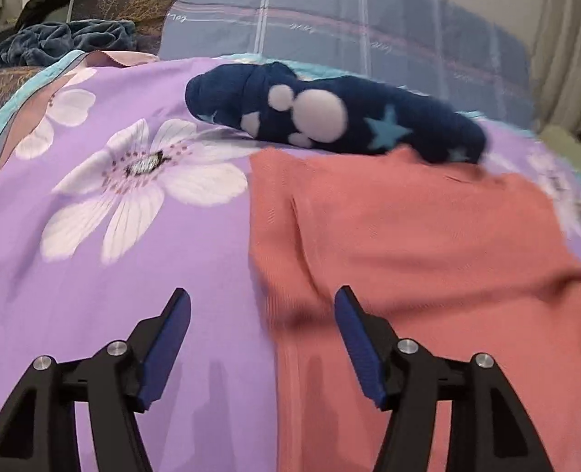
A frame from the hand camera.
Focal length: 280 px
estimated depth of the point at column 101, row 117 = 312 mm
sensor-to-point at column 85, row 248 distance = 178 mm
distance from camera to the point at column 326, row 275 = 163 mm
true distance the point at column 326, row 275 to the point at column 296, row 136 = 200 mm
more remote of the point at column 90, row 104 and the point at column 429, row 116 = the point at column 90, row 104
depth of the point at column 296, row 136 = 309 mm
